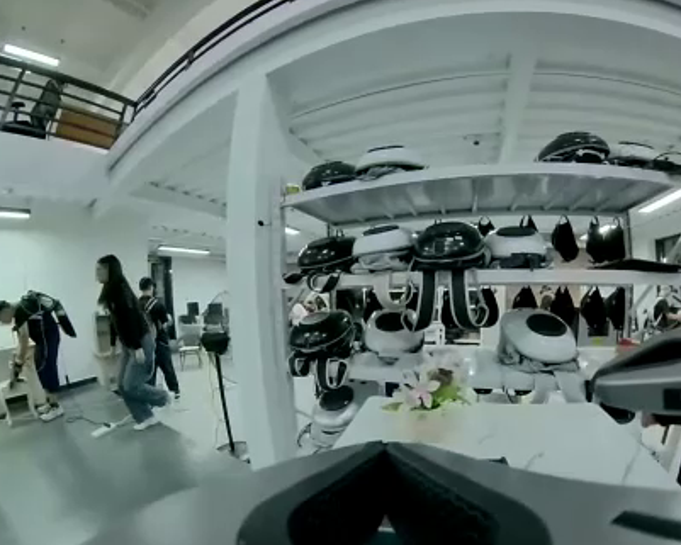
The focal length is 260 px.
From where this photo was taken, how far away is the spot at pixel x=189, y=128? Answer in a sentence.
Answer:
From the viewpoint of this photo, the spot at pixel x=189, y=128 is 178.6 cm away.
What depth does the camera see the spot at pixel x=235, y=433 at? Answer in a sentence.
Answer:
Relative to the camera, the spot at pixel x=235, y=433 sits at a depth of 217.6 cm.
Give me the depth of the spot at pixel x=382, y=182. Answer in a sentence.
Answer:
Looking through the camera, the spot at pixel x=382, y=182 is about 109.5 cm away.
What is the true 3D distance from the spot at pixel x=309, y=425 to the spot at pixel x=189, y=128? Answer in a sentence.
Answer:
The spot at pixel x=189, y=128 lies at a distance from the spot at pixel x=309, y=425 of about 224.3 cm.
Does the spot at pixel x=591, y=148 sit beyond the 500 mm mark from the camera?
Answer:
yes
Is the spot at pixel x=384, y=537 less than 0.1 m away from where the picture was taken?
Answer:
no
